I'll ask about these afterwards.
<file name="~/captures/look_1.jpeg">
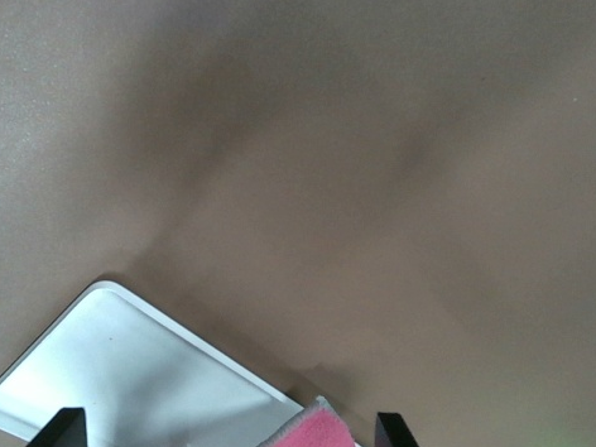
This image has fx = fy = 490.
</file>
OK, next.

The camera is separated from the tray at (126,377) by 26 centimetres.
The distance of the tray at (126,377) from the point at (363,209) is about 16 centimetres.
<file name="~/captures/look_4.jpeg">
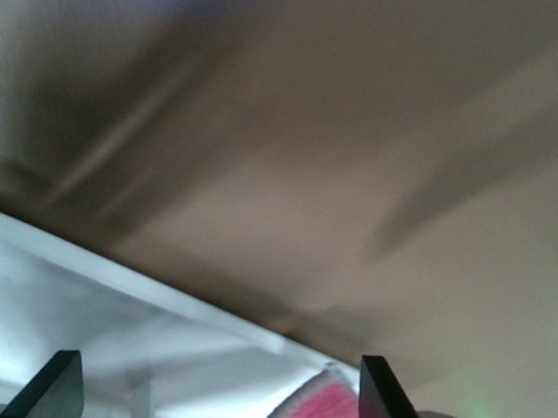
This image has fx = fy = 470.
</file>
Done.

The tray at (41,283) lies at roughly 16 centimetres from the camera.
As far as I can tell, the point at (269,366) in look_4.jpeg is 22 centimetres from the camera.
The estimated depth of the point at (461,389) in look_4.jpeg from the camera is 29 centimetres.
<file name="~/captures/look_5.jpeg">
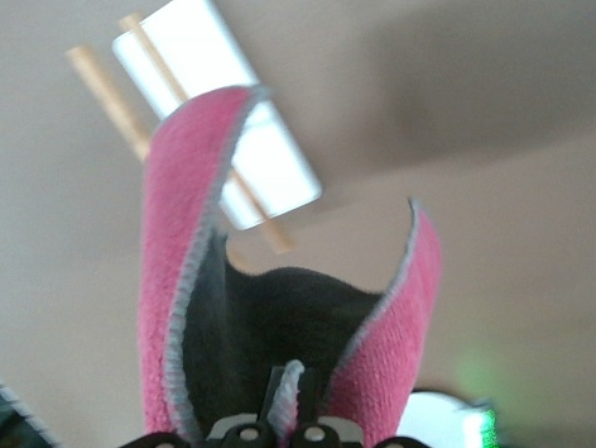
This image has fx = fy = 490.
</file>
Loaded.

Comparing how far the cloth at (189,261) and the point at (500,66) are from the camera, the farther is the point at (500,66).
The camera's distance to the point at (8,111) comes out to 56 centimetres.
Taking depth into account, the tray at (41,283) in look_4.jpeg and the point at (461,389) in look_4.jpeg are 25 centimetres apart.
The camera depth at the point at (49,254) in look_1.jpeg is 22 centimetres.
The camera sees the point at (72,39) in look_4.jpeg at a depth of 10 centimetres.
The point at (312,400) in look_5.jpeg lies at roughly 14 centimetres from the camera.
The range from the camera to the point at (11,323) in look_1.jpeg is 23 centimetres.
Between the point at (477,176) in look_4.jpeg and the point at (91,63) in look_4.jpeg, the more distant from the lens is the point at (477,176) in look_4.jpeg.
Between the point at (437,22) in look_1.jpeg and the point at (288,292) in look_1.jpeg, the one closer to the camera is the point at (437,22) in look_1.jpeg.
